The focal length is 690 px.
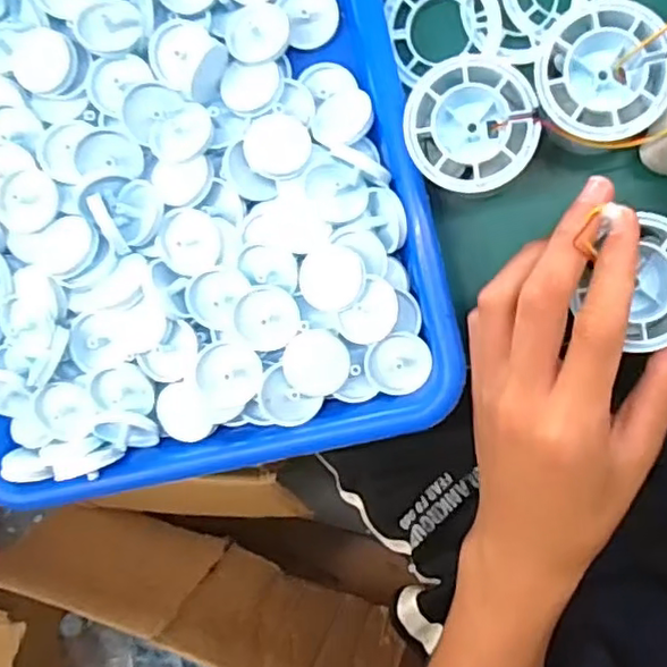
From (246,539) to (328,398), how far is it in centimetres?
64.8

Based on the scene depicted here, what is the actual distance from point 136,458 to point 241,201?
0.14 m

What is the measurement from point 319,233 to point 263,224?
0.093ft

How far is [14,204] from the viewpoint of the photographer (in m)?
0.35

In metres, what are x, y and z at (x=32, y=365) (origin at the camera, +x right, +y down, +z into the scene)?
(-0.144, 0.014, 0.358)

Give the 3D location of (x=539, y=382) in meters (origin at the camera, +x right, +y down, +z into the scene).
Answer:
(0.082, 0.019, 0.265)

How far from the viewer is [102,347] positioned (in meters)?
0.35

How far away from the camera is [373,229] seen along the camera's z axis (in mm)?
326

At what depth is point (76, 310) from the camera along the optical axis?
1.149 feet

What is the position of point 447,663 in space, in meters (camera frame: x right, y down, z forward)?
(0.058, 0.164, 0.348)

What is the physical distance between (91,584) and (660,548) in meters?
0.68

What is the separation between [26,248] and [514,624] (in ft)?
0.95

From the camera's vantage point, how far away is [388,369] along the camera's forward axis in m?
0.32

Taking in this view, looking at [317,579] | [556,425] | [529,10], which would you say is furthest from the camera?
[317,579]

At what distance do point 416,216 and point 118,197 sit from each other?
14.1 cm

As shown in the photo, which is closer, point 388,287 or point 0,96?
point 388,287

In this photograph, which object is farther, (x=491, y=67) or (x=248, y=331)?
(x=248, y=331)

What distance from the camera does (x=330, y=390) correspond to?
330mm

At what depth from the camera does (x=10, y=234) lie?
35.4cm

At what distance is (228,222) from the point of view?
33.2 centimetres

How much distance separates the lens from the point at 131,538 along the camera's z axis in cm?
92.7

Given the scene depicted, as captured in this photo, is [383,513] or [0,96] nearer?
[0,96]

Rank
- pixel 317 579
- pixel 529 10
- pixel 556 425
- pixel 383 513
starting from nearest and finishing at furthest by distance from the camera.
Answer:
pixel 556 425
pixel 529 10
pixel 383 513
pixel 317 579
